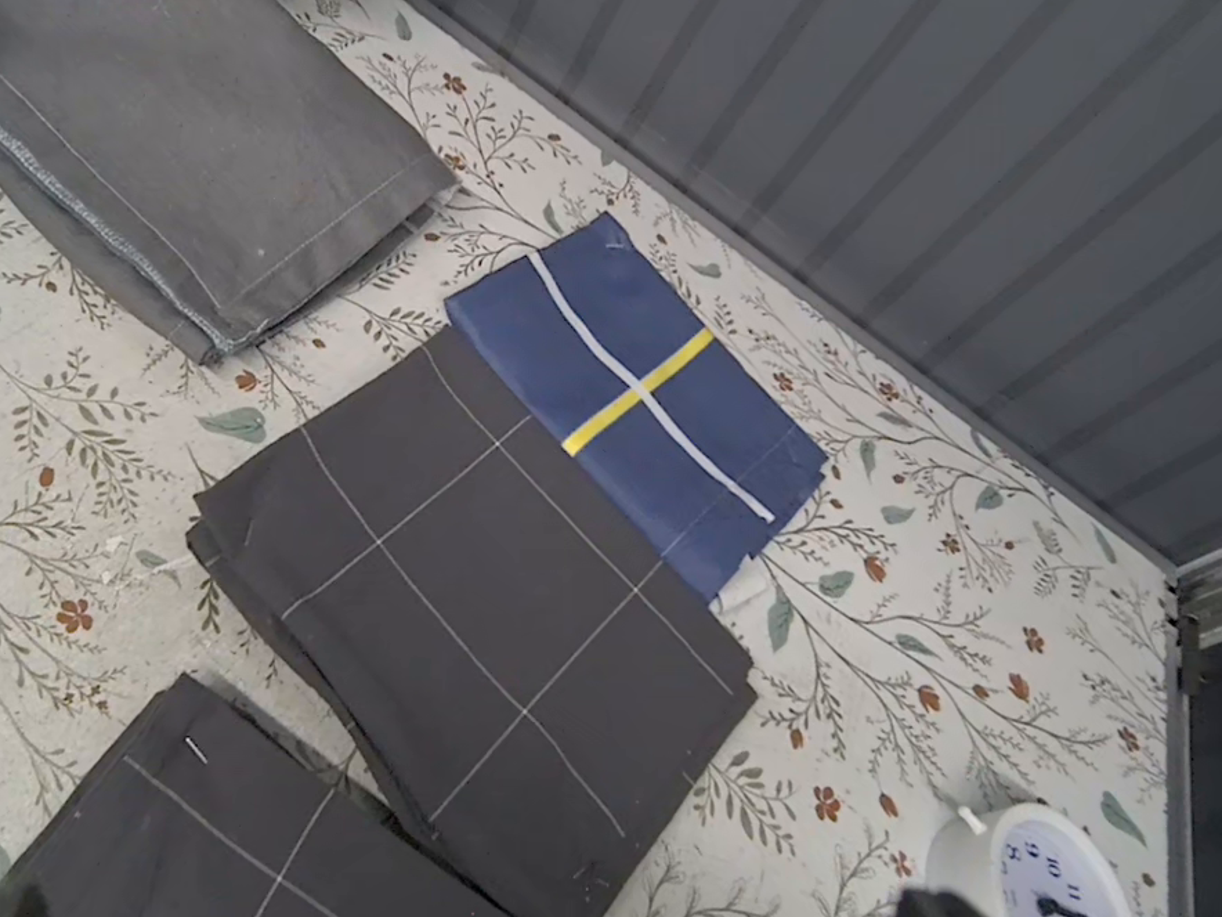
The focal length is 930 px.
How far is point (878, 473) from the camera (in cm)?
61.0
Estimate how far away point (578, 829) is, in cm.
39.7
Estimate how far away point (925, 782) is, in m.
0.498
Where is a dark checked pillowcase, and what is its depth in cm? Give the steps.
Location: (534, 677)
Edge pixels: (303, 425), (657, 834)
Size in the image = sqrt((657 - 303)^2 + (834 - 425)^2) = 541 px
True size ≈ 23.5 cm
Distance = focal length * true size / size in the image = 930 * 23.5 / 541 = 40.4 cm
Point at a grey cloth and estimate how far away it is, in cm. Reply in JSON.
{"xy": [183, 140], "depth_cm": 48.7}
